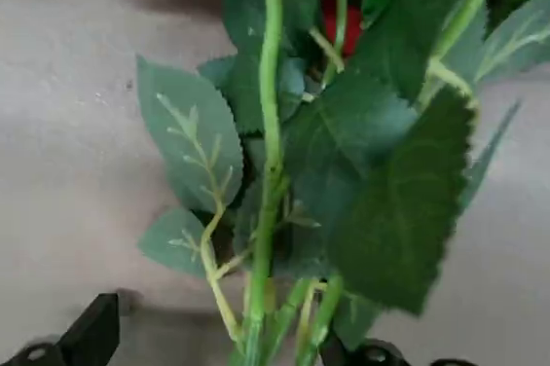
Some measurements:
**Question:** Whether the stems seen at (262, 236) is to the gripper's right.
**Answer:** Yes

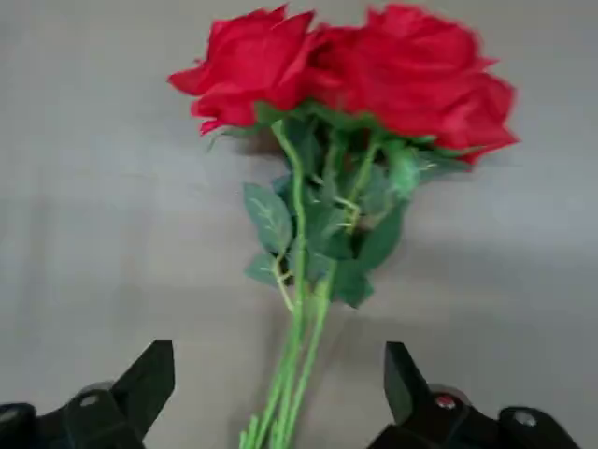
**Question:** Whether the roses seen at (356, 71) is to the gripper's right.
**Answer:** Yes

